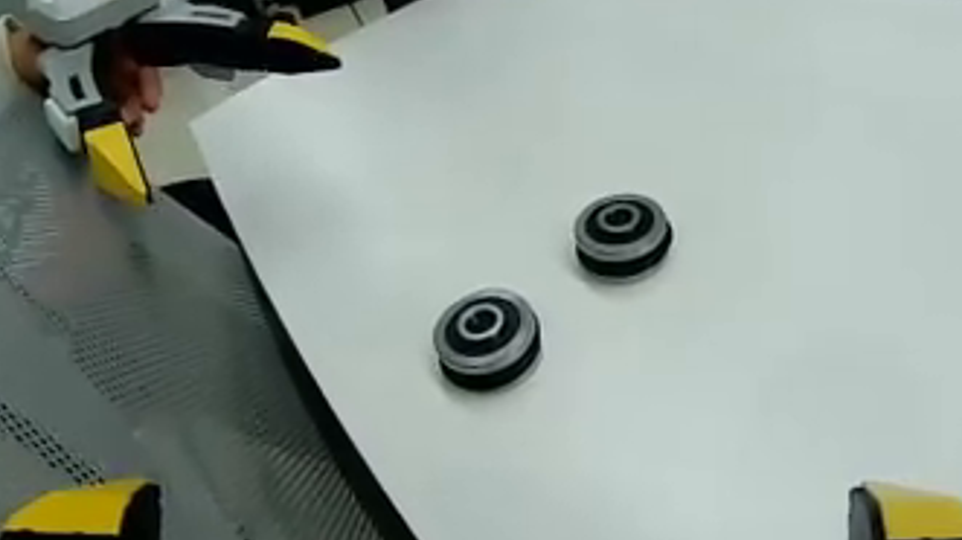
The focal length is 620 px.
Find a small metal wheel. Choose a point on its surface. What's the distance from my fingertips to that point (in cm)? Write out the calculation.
Where the fingertips would meet: pixel (498, 485), depth: about 12.5 cm
Small metal wheel: pixel (489, 346), depth: about 23.3 cm
Ahead = object depth - fingertip depth = 23.3 - 12.5 = 10.8 cm
Right of the fingertips: about 0.0 cm
Down from the fingertips: about -0.7 cm
Distance = sqrt(ahead^2 + right^2 + down^2) = sqrt(10.8^2 + 0.0^2 + (-0.7)^2) = 10.8 cm
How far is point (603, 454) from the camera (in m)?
0.200
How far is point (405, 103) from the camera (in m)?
0.478
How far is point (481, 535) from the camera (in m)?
0.187
